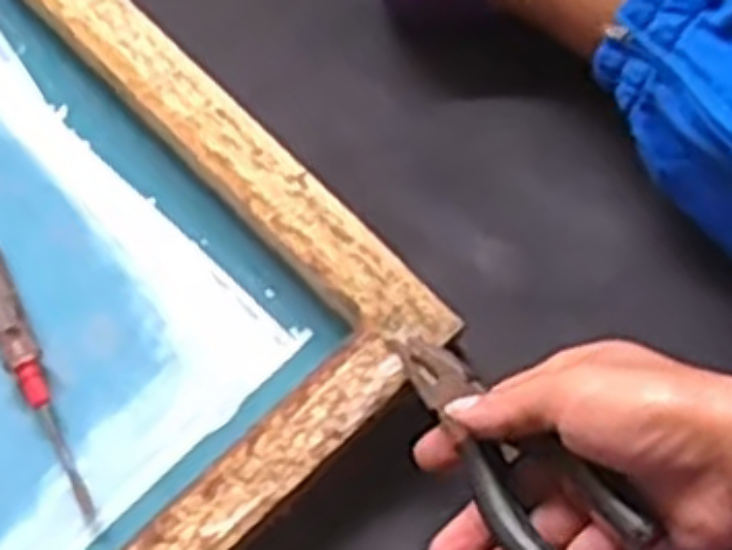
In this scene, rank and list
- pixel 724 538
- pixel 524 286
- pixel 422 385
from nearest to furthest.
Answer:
pixel 724 538, pixel 422 385, pixel 524 286

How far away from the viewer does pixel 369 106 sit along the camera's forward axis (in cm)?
69.5

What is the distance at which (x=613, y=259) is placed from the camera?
2.220 ft

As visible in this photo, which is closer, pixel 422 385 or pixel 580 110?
pixel 422 385

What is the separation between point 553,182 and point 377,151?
0.306 ft

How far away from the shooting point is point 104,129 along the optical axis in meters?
0.695

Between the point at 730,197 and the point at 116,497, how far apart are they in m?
0.327

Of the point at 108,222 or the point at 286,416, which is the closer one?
the point at 286,416

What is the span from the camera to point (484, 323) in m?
0.661

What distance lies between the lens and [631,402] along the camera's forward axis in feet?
1.681

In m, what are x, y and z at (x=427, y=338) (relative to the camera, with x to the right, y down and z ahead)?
(0.029, 0.030, 0.625)

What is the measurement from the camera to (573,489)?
56.8cm

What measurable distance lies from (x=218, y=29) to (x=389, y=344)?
0.720 feet

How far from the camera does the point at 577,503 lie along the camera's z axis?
0.566 metres

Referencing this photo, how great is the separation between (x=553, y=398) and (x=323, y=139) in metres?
0.225

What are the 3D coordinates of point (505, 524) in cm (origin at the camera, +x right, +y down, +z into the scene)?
(5.8, 10.5, 55.7)

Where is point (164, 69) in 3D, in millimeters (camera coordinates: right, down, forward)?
(-107, -109, 672)

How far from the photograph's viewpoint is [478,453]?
57.2cm

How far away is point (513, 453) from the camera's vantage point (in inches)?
22.63

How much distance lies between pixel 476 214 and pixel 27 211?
240 mm

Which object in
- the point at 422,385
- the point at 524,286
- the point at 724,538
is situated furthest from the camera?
the point at 524,286

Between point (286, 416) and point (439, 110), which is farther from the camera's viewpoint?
point (439, 110)
